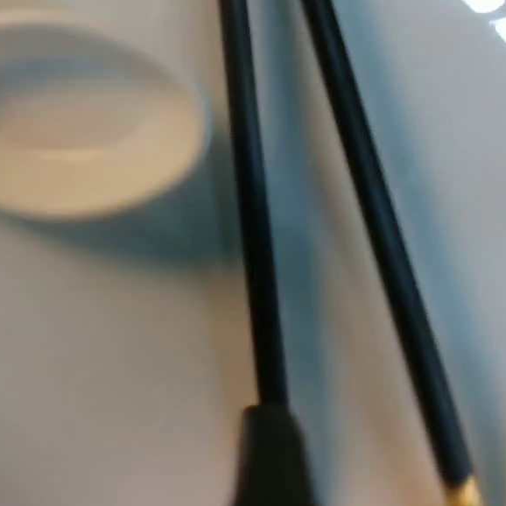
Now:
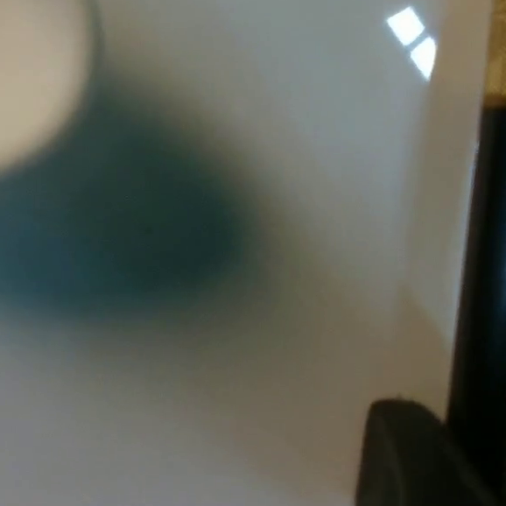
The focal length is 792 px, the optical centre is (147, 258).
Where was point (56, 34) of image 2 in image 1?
[167, 88]
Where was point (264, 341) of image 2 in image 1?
[337, 249]
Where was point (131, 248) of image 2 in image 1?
[238, 206]
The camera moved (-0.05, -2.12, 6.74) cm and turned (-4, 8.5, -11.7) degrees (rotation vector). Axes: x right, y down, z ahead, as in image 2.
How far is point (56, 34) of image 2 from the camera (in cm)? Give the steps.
Same point in image 1: (167, 88)
Lens distortion: small
Corrected for the turn = (167, 88) rotated by (4, -8.5, 11.7) degrees = (90, 24)
Parallax in x = 90 - 56 = 34 px
Pixels from centre = 90 - 147 = -57 px
Depth = (focal length * move right - pixels from centre * move ahead) / parallax = (792 * (-0.05) - (-57) * 6.74) / 34 = (-39.6 - (-384.18)) / 34 = 344.58 / 34 = 10.1 cm
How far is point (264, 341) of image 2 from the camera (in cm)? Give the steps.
Same point in image 1: (337, 249)
Lens distortion: small
Corrected for the turn = (337, 249) rotated by (4, -8.5, 11.7) degrees = (221, 221)
Parallax in y = 221 - 341 = -120 px
Pixels from centre = 221 - 258 = -37 px
Depth = (focal length * move down - pixels from centre * move ahead) / parallax = (792 * (-2.12) - (-37) * 6.74) / (-120) = (-1679.04 - (-249.38)) / (-120) = -1429.66 / (-120) = 11.9 cm
